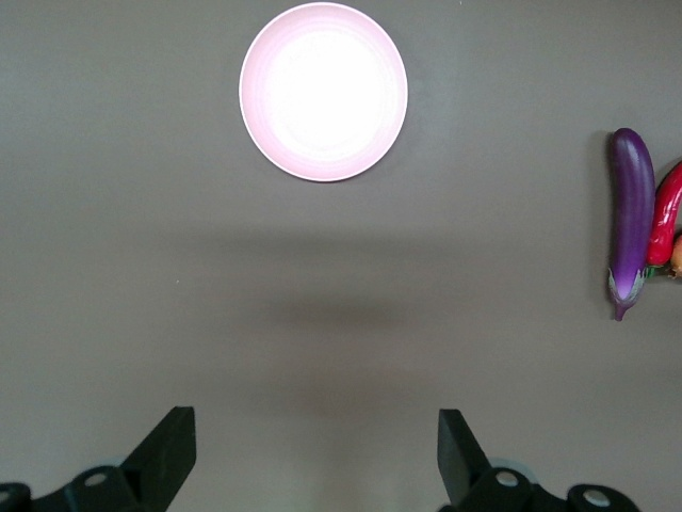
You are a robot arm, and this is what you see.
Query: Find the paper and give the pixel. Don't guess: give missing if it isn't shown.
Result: missing
Query: So is the pink plate further from the camera than 10 in, would you say? Yes or no? Don't guess: give missing if it isn't shown.
Result: Yes
Query: How far from the camera would you say the spot at pixel [175, 127] is?
Result: Around 20.1 in
Query: In this picture, how far from the camera is the spot at pixel [38, 52]?
Result: Around 19.5 in
